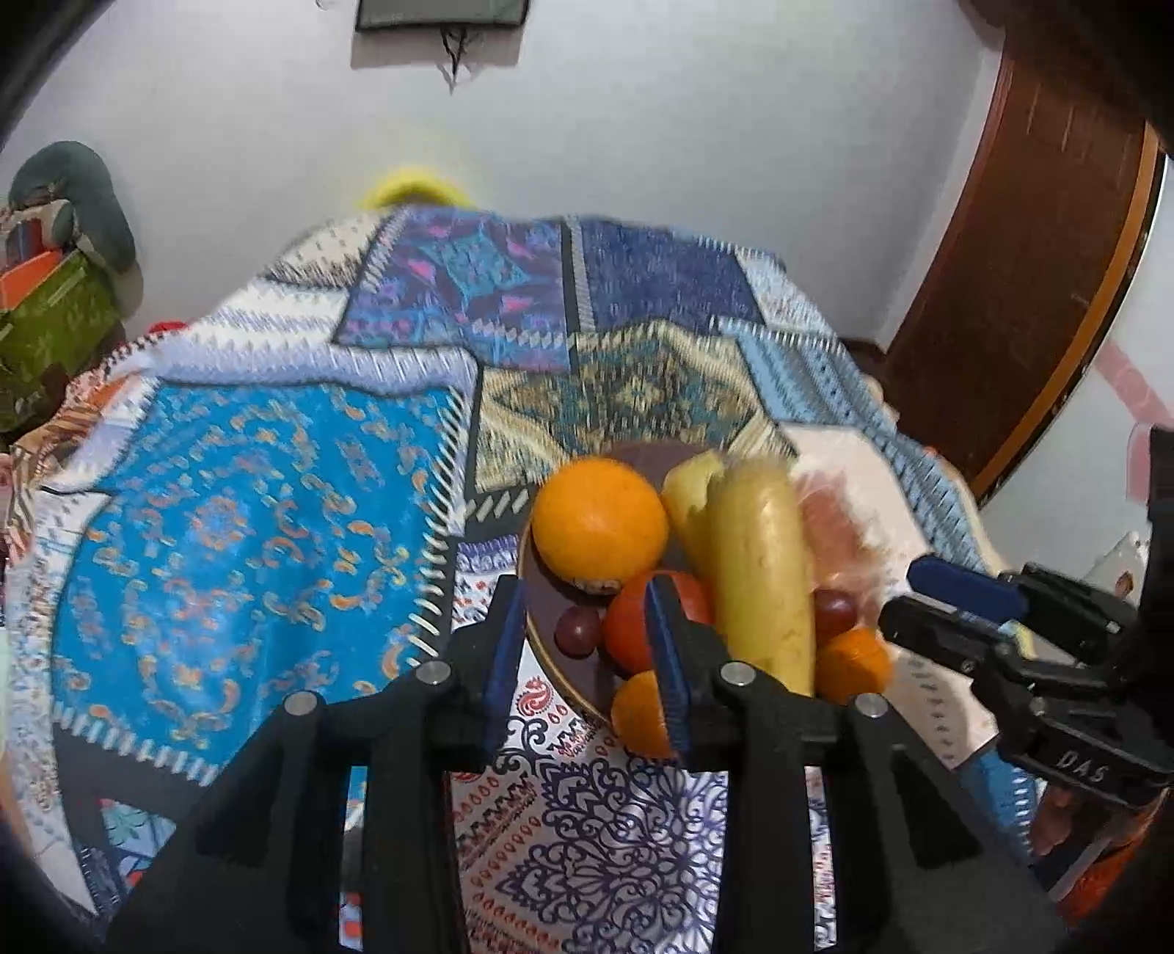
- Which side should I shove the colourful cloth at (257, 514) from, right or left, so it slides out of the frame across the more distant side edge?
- left
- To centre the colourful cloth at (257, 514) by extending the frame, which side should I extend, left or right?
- left
